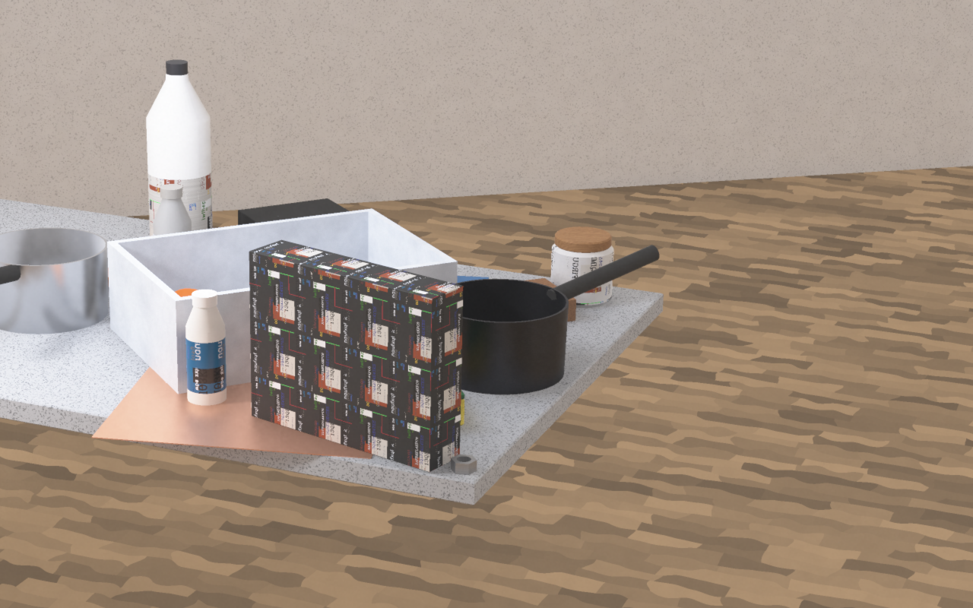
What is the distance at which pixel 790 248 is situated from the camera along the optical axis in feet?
18.761

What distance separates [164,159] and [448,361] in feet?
2.409

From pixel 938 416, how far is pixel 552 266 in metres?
1.922

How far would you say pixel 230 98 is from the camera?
5.837 metres

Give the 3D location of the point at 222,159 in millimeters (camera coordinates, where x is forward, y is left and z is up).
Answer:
(5887, 744, 408)

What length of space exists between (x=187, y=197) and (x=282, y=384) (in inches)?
21.51

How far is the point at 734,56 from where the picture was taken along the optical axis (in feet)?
20.445

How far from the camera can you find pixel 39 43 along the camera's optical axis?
564.0 cm

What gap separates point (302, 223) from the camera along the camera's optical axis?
2.840 m

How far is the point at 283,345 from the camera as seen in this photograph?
2424 millimetres

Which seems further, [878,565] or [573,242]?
[878,565]

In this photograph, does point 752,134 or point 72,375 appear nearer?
point 72,375

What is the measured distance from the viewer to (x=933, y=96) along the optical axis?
646.5 centimetres

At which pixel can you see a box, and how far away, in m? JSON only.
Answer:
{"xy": [356, 353], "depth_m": 2.358}

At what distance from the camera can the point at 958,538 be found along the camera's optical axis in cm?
398.5

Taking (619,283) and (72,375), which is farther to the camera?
(619,283)

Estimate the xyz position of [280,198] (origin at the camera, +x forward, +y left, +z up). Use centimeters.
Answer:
(597.2, 59.0, 30.1)

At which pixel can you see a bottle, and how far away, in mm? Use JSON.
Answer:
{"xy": [205, 351], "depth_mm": 2491}

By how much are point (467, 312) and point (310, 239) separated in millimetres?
284
